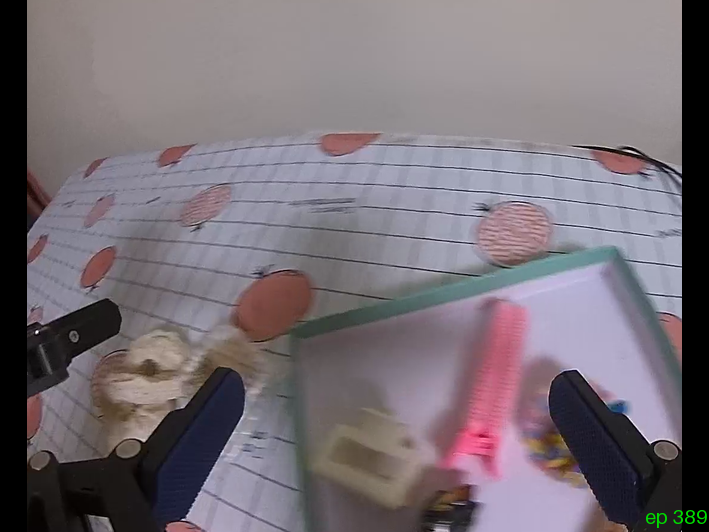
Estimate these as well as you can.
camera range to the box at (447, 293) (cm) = 22.7
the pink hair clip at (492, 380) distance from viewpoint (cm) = 18.6
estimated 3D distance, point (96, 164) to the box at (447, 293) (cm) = 73.9
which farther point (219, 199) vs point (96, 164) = point (96, 164)
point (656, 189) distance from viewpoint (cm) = 25.3
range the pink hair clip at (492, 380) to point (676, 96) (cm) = 36.7
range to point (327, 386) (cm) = 23.3
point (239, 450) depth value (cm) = 22.3
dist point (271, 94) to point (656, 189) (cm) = 46.4
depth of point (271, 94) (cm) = 44.6
